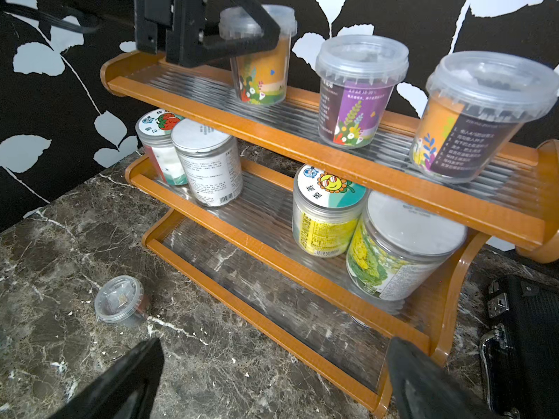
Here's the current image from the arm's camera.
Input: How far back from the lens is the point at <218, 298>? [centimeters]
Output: 40.5 cm
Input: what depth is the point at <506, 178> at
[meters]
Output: 0.194 m
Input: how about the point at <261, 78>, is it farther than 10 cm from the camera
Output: Yes
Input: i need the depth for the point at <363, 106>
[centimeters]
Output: 18.9 cm
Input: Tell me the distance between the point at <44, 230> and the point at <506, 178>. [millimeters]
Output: 805 mm
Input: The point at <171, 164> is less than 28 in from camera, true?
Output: Yes
